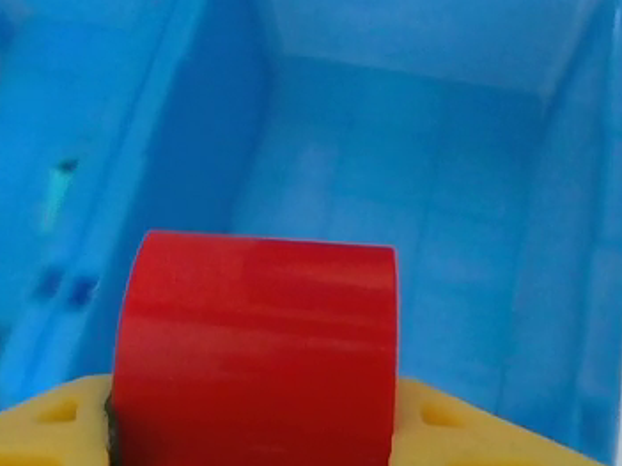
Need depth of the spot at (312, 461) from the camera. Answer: 74 mm
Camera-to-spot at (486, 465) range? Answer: 73 mm
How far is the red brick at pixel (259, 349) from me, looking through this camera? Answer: 71 mm
